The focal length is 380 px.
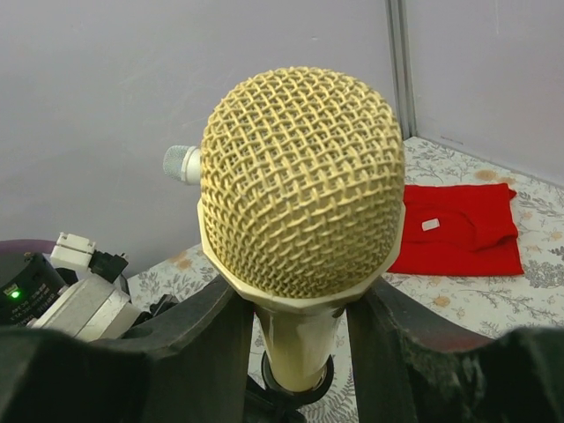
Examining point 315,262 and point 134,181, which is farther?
point 134,181

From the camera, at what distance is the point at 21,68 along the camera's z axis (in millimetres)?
573

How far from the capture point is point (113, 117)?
648 mm

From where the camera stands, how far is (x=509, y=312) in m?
0.453

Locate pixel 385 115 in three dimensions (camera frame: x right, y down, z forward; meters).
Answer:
(0.023, -0.021, 0.085)

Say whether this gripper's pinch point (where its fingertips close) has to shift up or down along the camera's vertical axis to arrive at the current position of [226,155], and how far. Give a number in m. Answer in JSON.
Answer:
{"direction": "up", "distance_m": 0.032}

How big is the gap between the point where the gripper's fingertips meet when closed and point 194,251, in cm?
61.7

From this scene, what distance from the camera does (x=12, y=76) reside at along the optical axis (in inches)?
22.50

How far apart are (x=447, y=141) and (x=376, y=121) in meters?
0.840

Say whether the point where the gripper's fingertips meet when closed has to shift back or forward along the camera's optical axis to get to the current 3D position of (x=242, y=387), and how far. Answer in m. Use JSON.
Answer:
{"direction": "back", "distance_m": 0.041}

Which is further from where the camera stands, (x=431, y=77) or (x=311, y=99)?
(x=431, y=77)

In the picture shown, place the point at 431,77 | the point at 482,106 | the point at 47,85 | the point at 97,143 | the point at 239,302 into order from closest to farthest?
1. the point at 239,302
2. the point at 47,85
3. the point at 97,143
4. the point at 482,106
5. the point at 431,77

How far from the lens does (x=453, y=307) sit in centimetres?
48.1

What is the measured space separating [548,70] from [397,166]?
25.71 inches

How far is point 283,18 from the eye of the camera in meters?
0.697

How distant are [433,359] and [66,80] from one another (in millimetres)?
691

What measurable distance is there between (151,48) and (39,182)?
0.286 m

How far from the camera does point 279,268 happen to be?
8.4cm

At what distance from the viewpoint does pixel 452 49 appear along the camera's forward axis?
2.311ft

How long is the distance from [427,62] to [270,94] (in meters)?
0.804

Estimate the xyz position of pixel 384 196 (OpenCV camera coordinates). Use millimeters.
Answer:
(22, -3, 80)

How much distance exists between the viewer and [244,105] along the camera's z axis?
8.7 cm

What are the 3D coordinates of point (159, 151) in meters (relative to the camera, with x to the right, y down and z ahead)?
(-0.219, -0.108, 0.701)

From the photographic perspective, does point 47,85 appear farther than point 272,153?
Yes

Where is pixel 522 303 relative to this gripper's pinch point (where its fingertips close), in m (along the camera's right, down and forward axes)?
(0.294, 0.096, 0.309)

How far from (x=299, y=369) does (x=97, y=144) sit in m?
0.626

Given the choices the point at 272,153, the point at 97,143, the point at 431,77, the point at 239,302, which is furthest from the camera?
the point at 431,77
